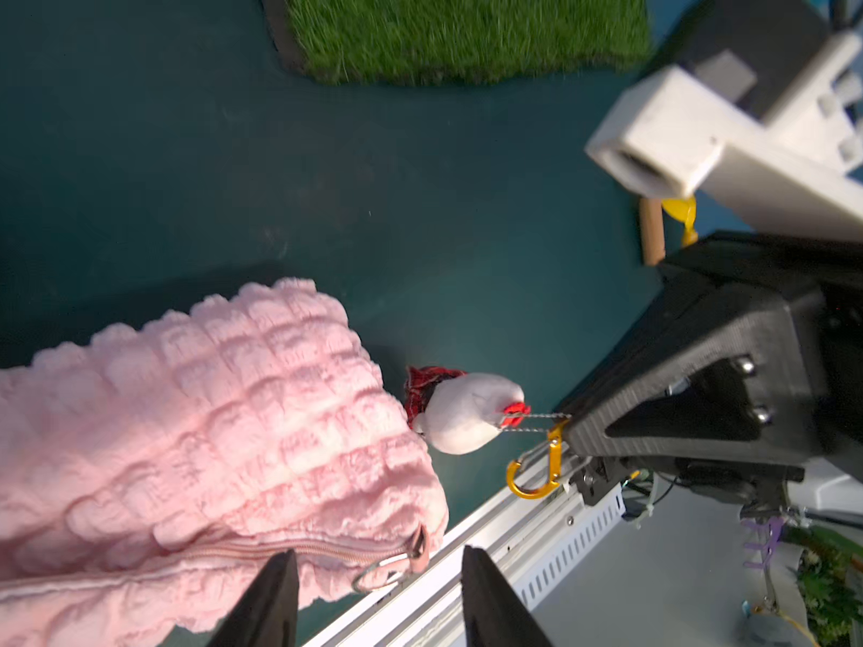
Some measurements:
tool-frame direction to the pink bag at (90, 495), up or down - down
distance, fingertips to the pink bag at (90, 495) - 13.6 cm
